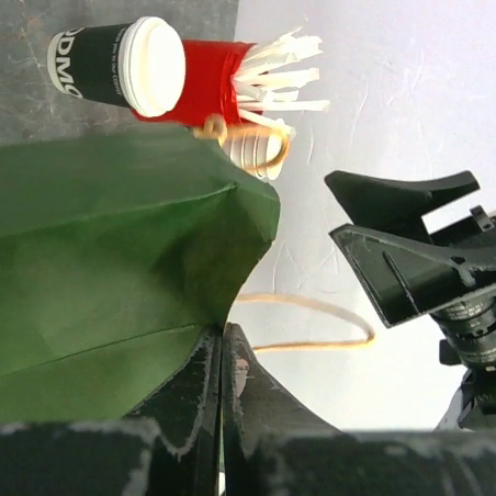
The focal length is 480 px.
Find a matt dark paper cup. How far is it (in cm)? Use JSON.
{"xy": [117, 65], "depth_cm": 42.8}
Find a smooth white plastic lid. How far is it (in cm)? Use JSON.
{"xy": [153, 66], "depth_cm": 44.0}
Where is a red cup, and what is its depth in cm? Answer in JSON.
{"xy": [214, 57], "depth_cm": 54.3}
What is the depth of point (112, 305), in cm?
17.3
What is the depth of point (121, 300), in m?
0.172
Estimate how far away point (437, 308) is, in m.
0.321
